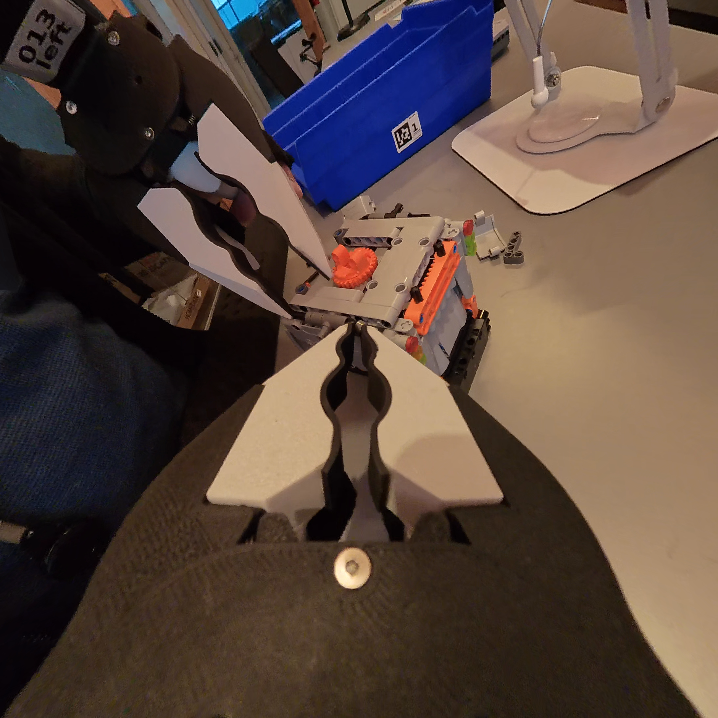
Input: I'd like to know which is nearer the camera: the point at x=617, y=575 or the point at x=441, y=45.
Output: The point at x=617, y=575
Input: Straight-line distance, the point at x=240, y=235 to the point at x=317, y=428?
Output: 19.7 cm
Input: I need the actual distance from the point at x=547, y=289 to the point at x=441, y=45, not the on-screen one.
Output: 33.0 cm
